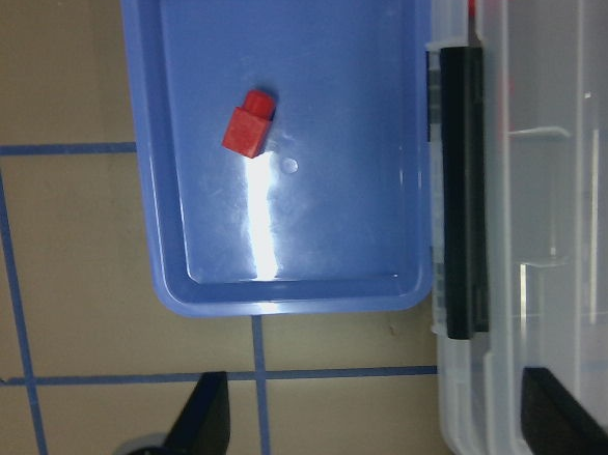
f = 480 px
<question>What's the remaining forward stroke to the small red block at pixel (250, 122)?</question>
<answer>Approximately 10.9 inches</answer>
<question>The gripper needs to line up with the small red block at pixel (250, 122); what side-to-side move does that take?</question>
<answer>Left by 3.4 inches</answer>
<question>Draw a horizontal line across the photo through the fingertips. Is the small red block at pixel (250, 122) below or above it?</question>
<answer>Above</answer>
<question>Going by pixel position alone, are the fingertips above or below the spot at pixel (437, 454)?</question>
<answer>Above</answer>
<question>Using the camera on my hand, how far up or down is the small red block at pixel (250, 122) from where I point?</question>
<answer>Up by 4.1 inches</answer>
